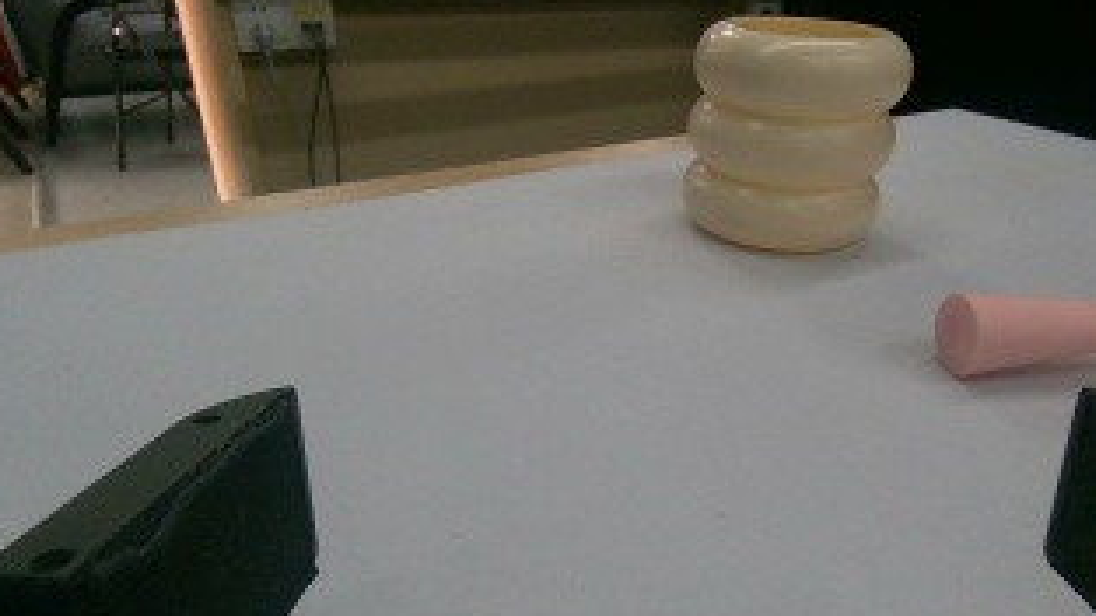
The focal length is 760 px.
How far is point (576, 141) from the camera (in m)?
1.716
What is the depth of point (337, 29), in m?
1.417
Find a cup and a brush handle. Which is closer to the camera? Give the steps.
Cup: pixel (803, 78), depth ≈ 33.7 cm
Brush handle: pixel (999, 330), depth ≈ 27.2 cm
Comparison: 27.2 < 33.7
Closer to the camera: brush handle
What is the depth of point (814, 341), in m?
0.311
